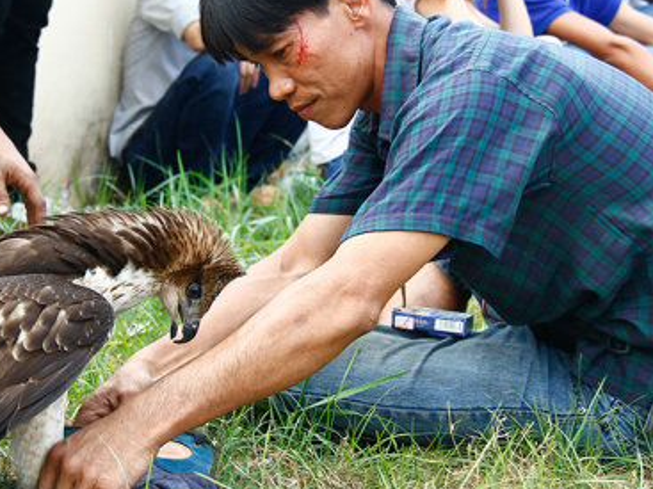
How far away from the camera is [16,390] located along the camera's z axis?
98.5 inches

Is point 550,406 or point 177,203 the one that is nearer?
point 550,406

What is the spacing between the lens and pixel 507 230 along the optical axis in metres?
2.53

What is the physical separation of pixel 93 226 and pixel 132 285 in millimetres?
190

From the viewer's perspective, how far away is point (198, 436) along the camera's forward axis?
9.93ft

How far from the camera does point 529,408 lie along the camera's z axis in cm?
311

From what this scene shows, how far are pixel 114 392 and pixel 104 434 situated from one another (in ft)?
1.67

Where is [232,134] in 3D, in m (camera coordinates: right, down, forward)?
(-0.47, -0.55, 5.99)

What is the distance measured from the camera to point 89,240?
298 cm

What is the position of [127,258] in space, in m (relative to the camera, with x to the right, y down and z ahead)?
(-0.51, 0.04, 3.05)

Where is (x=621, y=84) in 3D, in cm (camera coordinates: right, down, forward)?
(68, -37, 283)

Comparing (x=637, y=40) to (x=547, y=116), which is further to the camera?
(x=637, y=40)

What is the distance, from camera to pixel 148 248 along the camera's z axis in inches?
122

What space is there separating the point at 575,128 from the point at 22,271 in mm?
1330

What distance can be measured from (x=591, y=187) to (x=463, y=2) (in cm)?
269

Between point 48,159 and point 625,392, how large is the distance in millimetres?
3559

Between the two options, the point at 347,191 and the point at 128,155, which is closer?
the point at 347,191

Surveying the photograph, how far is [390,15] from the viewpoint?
281 cm

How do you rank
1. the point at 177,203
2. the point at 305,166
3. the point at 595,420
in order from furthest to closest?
the point at 305,166 → the point at 177,203 → the point at 595,420

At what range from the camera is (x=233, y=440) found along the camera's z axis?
3.15 m

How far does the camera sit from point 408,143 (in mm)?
2528

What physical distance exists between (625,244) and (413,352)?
2.45ft

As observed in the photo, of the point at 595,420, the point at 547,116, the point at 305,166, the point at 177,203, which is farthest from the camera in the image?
the point at 305,166
